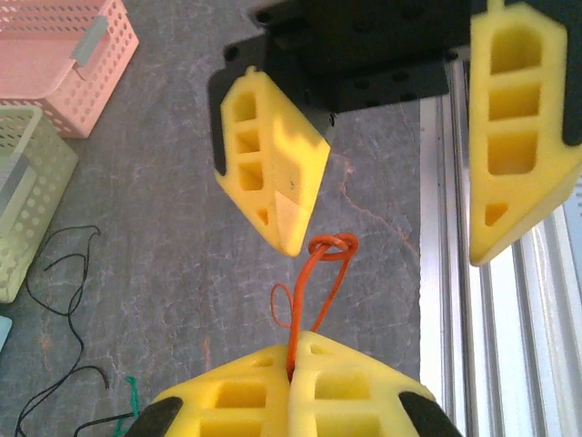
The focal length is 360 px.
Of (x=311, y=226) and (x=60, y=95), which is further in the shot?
(x=60, y=95)

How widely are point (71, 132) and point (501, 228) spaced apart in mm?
508

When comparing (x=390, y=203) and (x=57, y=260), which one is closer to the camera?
(x=390, y=203)

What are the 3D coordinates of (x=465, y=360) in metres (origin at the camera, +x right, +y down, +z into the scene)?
(0.148, 0.117, 0.295)

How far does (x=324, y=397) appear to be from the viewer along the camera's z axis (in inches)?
2.77

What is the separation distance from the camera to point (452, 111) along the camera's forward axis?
0.41 meters

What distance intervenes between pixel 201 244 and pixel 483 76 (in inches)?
12.91

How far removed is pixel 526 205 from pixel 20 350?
442 mm

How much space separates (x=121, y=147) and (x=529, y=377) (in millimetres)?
495

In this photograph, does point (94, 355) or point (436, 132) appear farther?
point (436, 132)

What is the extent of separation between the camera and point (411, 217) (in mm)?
359

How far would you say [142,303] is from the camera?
0.36m

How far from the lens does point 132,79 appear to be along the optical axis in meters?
0.52

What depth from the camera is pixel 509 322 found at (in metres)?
0.30

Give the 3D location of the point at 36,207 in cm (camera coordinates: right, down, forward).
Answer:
(-27.7, -1.4, 39.3)

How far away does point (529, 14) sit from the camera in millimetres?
84

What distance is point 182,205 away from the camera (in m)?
0.41
